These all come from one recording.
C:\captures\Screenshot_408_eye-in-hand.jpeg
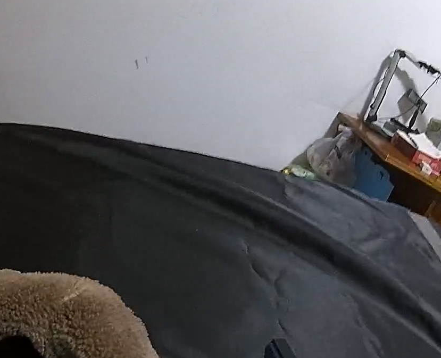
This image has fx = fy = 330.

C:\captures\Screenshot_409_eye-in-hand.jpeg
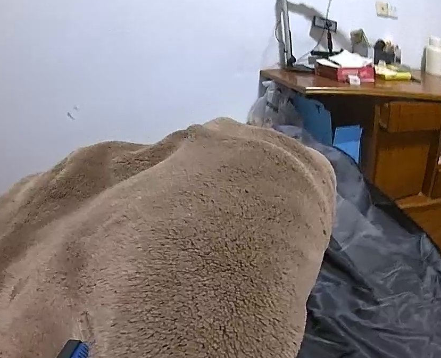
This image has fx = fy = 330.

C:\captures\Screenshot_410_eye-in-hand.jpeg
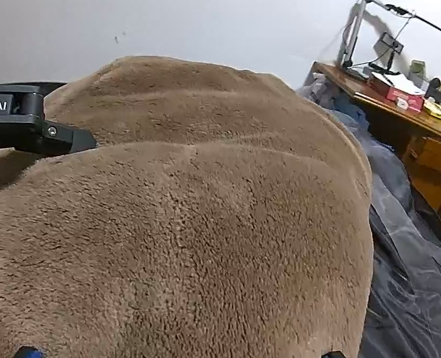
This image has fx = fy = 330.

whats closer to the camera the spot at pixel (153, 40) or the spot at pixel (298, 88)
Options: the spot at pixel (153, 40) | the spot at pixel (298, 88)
the spot at pixel (153, 40)

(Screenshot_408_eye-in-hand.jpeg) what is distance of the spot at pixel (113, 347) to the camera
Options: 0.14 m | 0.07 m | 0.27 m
0.07 m

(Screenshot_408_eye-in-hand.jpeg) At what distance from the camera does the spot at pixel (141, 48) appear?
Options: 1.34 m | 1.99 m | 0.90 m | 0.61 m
1.34 m

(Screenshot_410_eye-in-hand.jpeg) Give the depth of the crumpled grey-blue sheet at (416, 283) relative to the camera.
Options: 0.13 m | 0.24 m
0.24 m

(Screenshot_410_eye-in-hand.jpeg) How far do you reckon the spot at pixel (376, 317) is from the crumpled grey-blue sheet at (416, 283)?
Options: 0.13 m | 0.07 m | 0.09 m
0.07 m

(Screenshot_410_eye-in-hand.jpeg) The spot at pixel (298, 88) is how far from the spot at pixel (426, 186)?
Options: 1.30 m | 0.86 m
0.86 m

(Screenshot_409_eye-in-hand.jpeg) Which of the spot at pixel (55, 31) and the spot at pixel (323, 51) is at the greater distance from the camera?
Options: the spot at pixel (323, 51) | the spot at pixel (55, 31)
the spot at pixel (323, 51)

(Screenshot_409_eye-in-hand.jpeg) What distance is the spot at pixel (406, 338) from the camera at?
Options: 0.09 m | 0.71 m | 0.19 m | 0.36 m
0.19 m

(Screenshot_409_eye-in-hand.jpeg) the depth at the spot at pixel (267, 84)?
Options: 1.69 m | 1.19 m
1.69 m

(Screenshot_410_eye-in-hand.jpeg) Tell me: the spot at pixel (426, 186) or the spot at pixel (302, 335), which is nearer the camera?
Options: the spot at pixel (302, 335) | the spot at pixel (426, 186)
the spot at pixel (302, 335)

